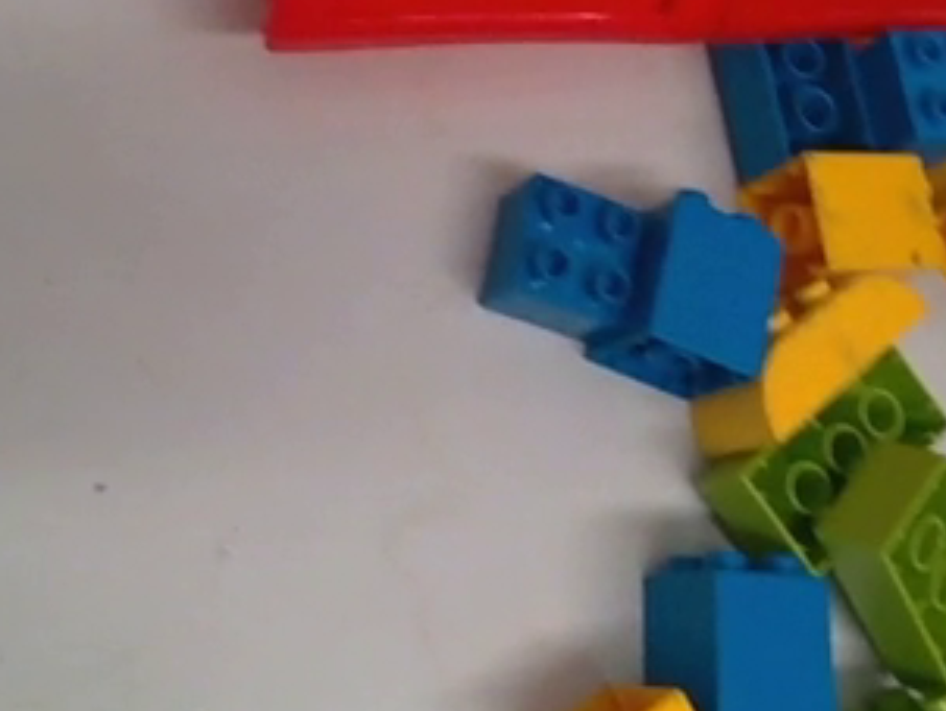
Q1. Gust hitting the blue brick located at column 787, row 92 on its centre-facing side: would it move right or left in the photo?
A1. right

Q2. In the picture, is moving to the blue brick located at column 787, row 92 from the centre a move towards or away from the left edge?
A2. away from

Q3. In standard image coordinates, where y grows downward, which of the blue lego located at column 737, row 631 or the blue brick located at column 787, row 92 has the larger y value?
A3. the blue lego

